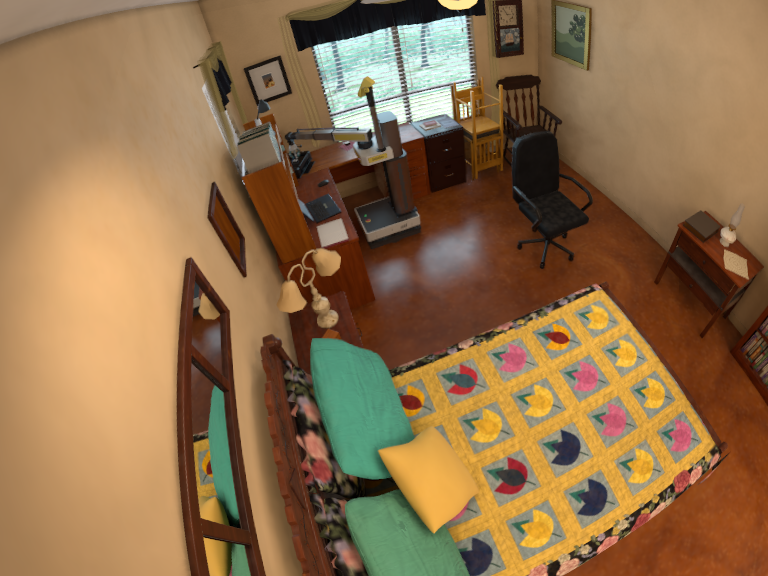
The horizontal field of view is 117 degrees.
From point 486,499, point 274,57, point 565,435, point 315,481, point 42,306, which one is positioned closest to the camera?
point 42,306

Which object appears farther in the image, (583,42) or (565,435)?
(583,42)

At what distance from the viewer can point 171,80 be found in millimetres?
1431

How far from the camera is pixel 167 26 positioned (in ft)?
4.856

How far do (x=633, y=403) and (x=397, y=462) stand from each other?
126.4 centimetres

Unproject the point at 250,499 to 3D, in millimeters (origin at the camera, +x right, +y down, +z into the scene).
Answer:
(-394, 625, 942)

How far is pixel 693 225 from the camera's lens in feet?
7.463

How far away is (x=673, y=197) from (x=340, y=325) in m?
3.288

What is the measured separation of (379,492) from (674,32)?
12.891 feet

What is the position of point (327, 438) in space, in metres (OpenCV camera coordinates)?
(-0.233, 0.619, 1.452)

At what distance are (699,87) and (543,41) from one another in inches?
86.90

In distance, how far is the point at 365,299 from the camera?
3.330 m

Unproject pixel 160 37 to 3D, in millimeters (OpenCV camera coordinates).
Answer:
(-1112, -1247, 1346)

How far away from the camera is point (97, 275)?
2.079 ft

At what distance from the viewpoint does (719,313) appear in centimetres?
218.2

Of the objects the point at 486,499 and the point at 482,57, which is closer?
the point at 486,499

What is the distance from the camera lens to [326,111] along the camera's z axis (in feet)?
12.184

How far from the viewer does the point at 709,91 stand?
6.258 ft

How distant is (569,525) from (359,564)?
3.104 ft

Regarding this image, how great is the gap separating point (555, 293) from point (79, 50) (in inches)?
135.87

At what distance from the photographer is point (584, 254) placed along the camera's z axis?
3.299m

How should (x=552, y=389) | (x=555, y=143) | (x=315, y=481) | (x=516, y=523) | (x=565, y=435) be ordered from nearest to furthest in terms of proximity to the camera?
(x=315, y=481)
(x=516, y=523)
(x=565, y=435)
(x=552, y=389)
(x=555, y=143)

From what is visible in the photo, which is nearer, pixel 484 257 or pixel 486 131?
pixel 484 257
